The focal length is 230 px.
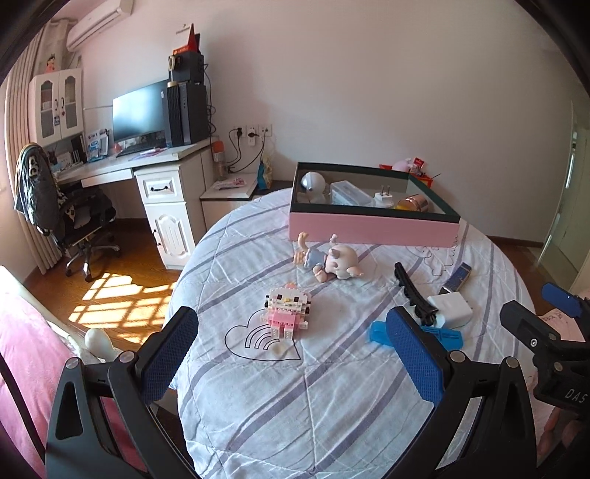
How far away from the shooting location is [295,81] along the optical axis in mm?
1158

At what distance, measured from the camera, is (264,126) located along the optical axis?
1.330 m

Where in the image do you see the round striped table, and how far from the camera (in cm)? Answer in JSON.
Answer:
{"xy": [295, 405], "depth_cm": 14.0}

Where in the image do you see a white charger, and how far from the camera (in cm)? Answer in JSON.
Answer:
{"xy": [451, 309], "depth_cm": 19.0}

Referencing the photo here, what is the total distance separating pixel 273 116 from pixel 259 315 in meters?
1.392

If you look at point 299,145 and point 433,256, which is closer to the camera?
point 433,256

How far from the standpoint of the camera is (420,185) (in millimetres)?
438

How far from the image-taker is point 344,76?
43.89 inches

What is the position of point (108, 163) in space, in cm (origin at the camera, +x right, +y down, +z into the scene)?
(-120.8, -53.1, 107.9)

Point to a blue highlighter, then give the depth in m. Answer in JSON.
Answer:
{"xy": [448, 336], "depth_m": 0.170}

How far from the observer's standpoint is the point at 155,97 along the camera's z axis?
1.065 m

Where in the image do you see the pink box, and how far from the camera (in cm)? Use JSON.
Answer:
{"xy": [372, 224], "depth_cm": 31.3}

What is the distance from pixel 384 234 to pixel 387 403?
0.790 ft

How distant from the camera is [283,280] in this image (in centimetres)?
26.2

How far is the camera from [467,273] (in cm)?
24.4

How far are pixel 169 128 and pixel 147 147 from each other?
11.87 inches

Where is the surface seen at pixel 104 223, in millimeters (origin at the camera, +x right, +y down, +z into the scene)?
(-1339, -137, 1228)

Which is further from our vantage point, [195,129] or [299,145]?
[299,145]

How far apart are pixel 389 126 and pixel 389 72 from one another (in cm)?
38.9

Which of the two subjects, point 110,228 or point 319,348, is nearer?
point 319,348

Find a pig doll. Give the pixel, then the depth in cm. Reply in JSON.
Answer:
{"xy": [330, 259], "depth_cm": 25.8}

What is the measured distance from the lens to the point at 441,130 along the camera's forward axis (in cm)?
121.8

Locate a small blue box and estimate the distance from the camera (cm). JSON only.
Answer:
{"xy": [459, 276], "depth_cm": 24.1}
